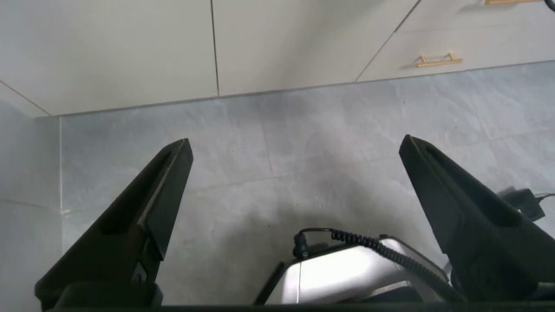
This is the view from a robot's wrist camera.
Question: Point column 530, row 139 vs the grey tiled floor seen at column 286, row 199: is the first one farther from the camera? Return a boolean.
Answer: true

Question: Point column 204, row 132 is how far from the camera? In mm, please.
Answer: Looks like 774 mm.

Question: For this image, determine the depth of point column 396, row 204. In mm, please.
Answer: Around 857 mm.

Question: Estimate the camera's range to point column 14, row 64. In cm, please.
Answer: Close to 46.8 cm.

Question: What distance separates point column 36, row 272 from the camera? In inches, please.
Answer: 23.1 in, roughly.

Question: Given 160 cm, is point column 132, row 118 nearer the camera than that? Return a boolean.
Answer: true

